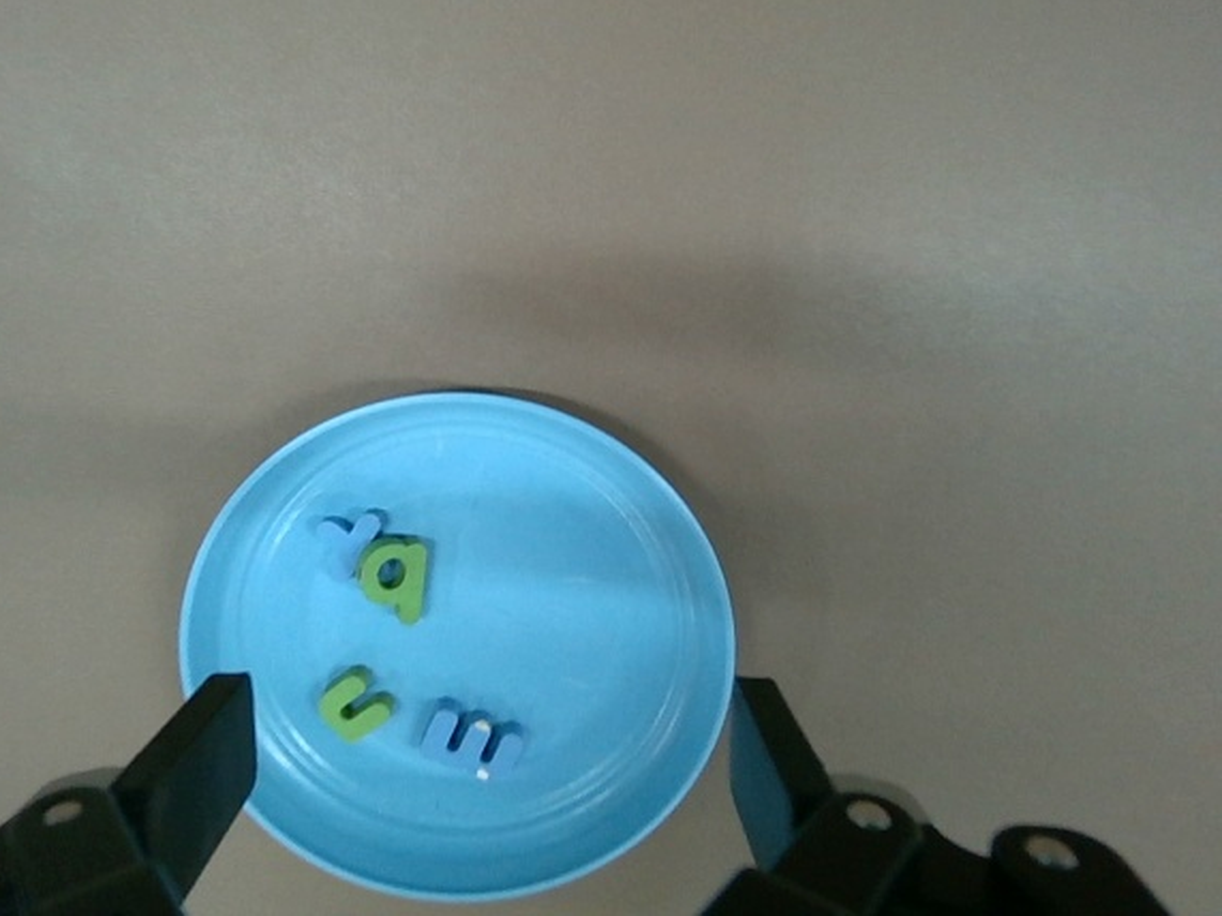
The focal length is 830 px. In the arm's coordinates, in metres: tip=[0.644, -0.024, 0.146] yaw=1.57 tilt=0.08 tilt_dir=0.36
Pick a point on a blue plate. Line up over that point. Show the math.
Blue plate: pixel (576, 615)
Where the gripper would land: (504, 511)
Offset right in the image ≈ 0.027 m
Offset up in the image ≈ -0.043 m
Image right, in the arm's axes = (cos(yaw), sin(yaw)) = (cos(1.57), sin(1.57)) = (0.001, 1.000)
Image up, in the arm's axes = (-sin(yaw), cos(yaw)) = (-1.000, 0.001)
Move = offset right · image right + offset up · image up = 0.027 · (0.001, 1.000) + (-0.043) · (-1.000, 0.001) = (0.043, 0.027) m
Target = tip + move = (0.644, -0.024) + (0.043, 0.027) = (0.687, 0.003) m
Distance to move = √(0.043² + 0.027²) = 0.051 m
Lined up to begin with (within 0.02 m)? 0.051 ≥ 0.02, so no
